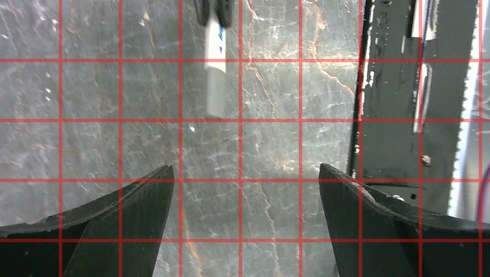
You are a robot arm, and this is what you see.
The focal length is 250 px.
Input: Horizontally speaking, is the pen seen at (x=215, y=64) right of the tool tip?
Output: Nope.
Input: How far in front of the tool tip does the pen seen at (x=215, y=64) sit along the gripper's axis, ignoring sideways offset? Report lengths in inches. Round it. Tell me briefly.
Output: Estimated 2 inches.
